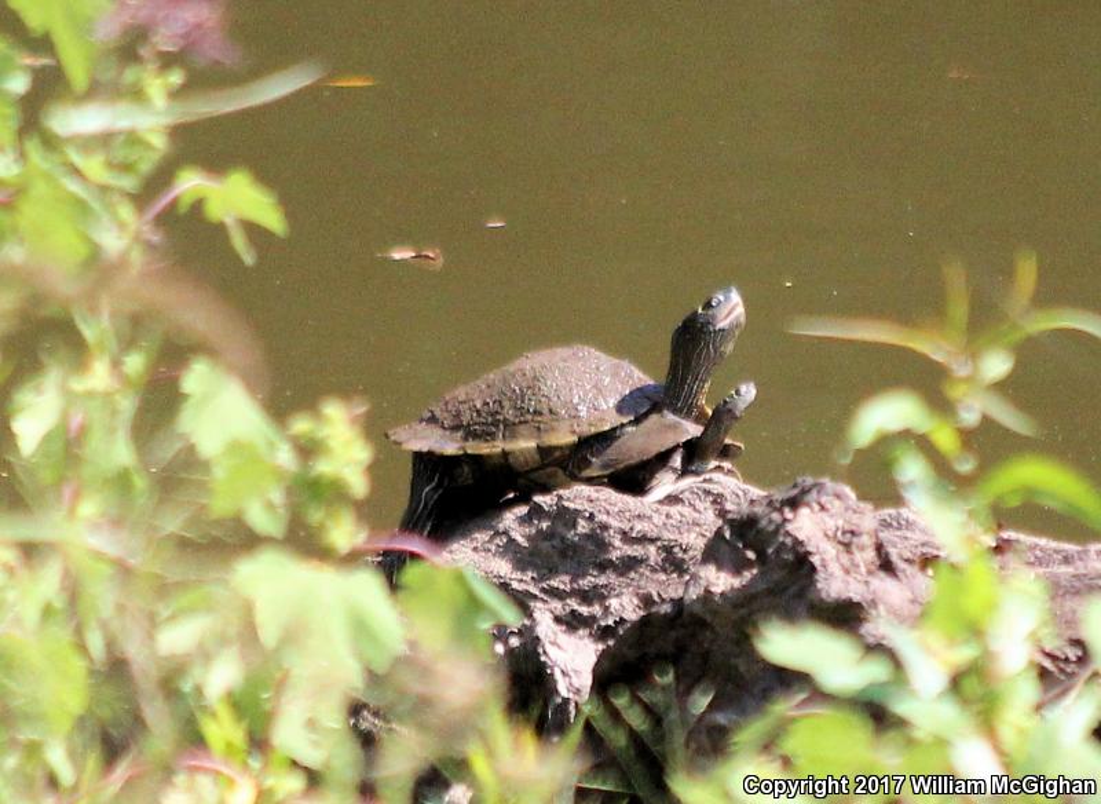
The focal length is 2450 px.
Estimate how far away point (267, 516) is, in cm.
95.1
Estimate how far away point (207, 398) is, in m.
0.939
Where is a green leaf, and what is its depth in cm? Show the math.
Pixel: (174, 108)
Opposite edges: (47, 124), (322, 75)
Span in the image = sqrt((322 - 47)**2 + (124 - 75)**2) = 279 px
True span ~ 11.0 cm
Distance from the camera = focal length * true span / span in the image = 2450 * 11.0 / 279 = 96.6 cm
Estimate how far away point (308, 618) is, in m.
0.925
